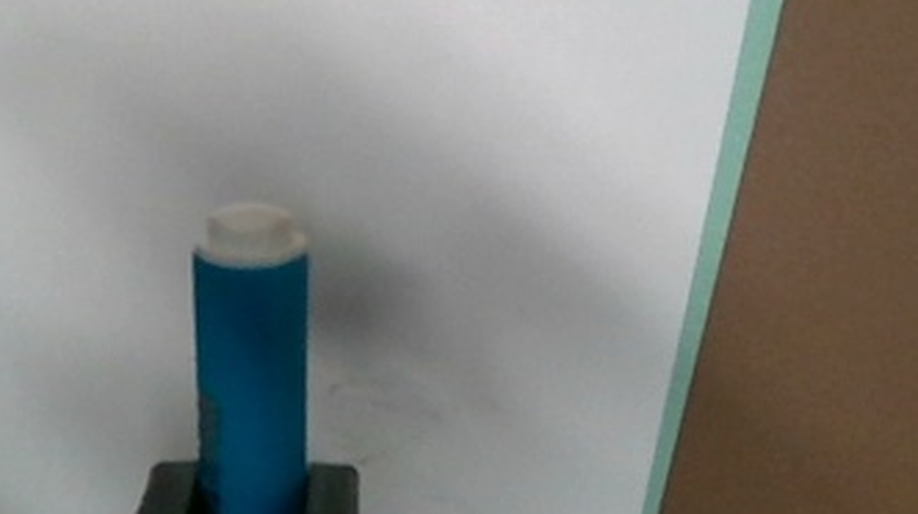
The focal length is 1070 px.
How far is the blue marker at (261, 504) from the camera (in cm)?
14.8
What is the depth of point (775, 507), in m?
0.290
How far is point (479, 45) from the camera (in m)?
0.281
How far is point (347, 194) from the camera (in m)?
0.288
